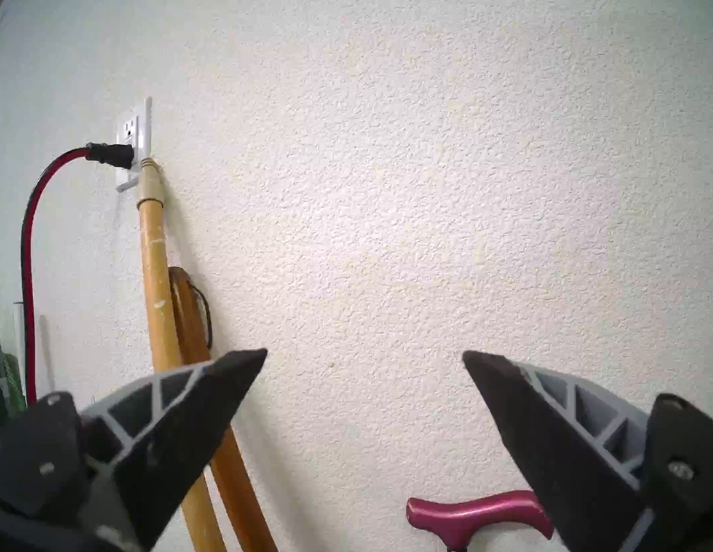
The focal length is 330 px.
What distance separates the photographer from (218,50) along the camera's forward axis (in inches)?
13.55

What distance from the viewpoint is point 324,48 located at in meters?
0.30

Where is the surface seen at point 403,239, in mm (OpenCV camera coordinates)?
(40, -31, 273)

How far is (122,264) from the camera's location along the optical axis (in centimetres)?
39.5

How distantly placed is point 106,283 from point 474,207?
465 mm

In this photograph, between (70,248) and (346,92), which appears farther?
(70,248)

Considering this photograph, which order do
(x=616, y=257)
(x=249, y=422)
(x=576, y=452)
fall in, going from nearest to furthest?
(x=576, y=452)
(x=616, y=257)
(x=249, y=422)

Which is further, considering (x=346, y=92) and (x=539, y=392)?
(x=346, y=92)

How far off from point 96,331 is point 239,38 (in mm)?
429

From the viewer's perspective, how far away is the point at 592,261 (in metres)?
0.23

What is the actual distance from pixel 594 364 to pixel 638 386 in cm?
4.0

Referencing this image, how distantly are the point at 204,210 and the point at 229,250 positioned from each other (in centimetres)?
5.8

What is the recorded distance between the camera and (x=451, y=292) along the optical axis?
26.0cm

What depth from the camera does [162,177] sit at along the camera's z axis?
368 millimetres

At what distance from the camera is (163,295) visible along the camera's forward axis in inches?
11.64

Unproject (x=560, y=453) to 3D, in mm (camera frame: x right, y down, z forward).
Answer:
(45, 40, 65)

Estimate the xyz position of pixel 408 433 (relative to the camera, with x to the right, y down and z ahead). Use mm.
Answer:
(44, 135, 271)

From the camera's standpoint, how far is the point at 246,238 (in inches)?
12.84

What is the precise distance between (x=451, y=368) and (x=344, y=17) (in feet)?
1.13

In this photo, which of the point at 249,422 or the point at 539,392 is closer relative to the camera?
the point at 539,392

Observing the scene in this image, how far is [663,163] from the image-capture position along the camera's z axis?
205 mm

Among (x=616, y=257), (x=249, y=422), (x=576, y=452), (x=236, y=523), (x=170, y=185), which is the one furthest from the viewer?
(x=170, y=185)

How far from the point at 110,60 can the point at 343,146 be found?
45.7cm
